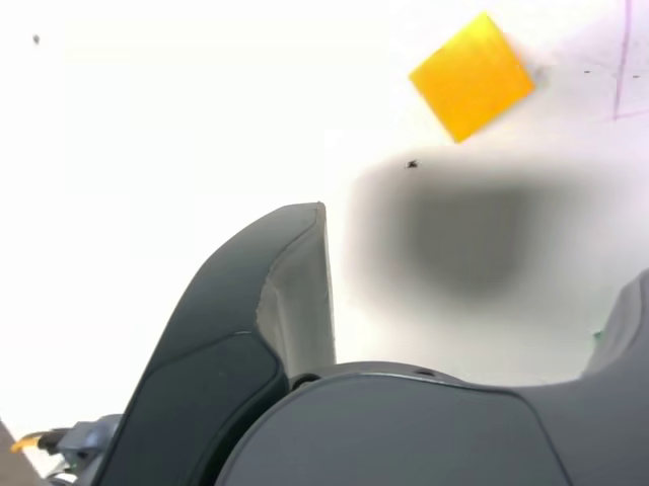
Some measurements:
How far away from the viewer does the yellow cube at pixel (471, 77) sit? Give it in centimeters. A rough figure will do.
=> 18
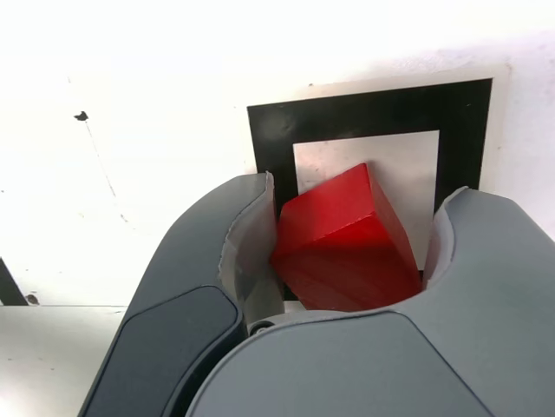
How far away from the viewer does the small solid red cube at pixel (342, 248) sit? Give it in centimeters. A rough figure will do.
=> 11
